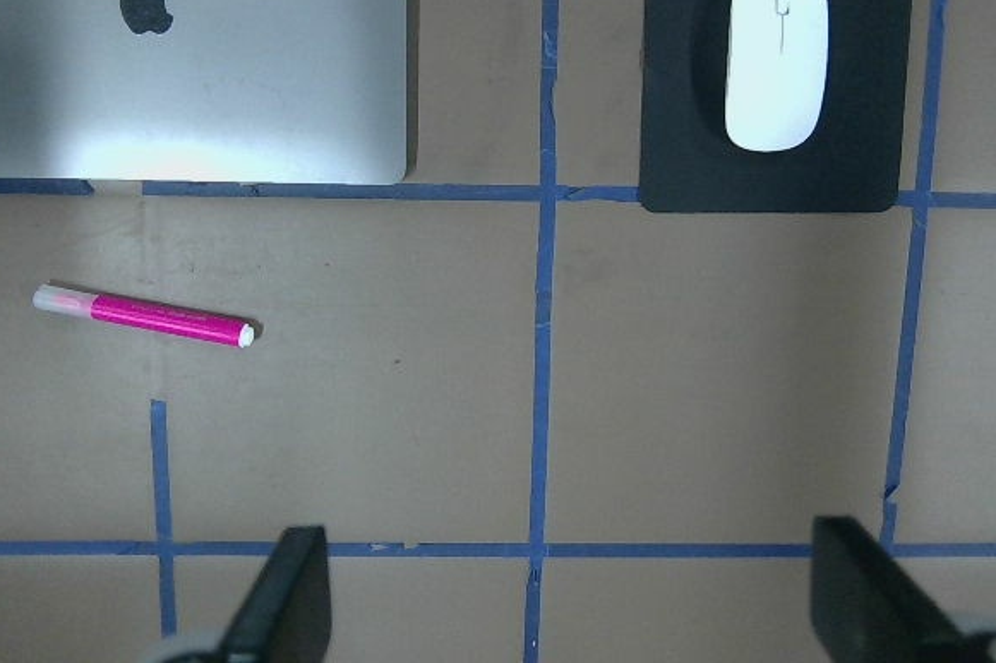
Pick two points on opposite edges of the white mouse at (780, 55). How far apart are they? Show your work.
Physical span ≈ 5.8 cm
Edges: (729, 53), (827, 58)
Apparent span = sqrt((827 - 729)^2 + (58 - 53)^2) = 98 px
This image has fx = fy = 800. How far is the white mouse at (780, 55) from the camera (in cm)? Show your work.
Distance = focal length * physical span / apparent span = 800 * 5.8 / 98 = 47.3 cm
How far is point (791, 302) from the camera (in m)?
0.515
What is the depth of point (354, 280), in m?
0.505
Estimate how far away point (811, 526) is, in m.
0.540
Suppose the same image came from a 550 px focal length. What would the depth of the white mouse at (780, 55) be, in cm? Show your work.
Distance = focal length * physical span / apparent span = 550 * 5.8 / 98 = 32.6 cm
